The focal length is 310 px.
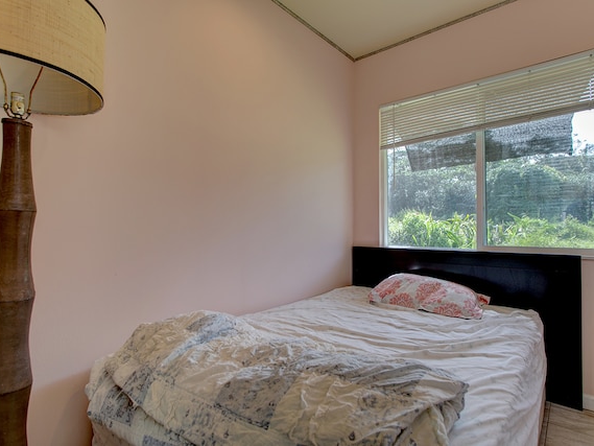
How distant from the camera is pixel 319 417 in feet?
2.16

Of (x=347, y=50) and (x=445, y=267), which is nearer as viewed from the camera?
(x=445, y=267)

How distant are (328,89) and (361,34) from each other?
498 mm

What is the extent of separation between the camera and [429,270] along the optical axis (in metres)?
2.42

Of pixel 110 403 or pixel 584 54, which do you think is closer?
pixel 110 403

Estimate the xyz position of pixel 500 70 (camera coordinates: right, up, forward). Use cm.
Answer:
(145, 108, 221)

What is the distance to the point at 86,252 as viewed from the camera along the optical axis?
131 centimetres

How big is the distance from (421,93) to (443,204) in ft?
3.05

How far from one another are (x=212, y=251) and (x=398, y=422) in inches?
53.0

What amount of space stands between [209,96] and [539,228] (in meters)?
2.26

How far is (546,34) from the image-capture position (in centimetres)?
204

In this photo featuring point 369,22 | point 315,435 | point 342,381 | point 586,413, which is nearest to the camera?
point 315,435

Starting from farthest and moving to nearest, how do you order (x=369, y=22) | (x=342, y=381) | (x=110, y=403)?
(x=369, y=22)
(x=110, y=403)
(x=342, y=381)

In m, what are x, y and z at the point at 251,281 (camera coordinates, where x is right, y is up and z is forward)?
(-0.29, -0.37, 1.98)

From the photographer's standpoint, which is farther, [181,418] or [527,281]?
[527,281]

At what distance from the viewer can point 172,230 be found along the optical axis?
5.21 ft

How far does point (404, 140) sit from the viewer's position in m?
2.69

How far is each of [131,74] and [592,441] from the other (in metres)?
2.92

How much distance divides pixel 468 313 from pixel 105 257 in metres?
1.91

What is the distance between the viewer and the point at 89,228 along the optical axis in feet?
4.33

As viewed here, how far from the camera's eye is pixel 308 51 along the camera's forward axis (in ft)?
8.13

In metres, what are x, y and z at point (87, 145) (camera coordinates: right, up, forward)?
(-0.87, 0.32, 1.32)

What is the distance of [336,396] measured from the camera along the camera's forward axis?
702mm
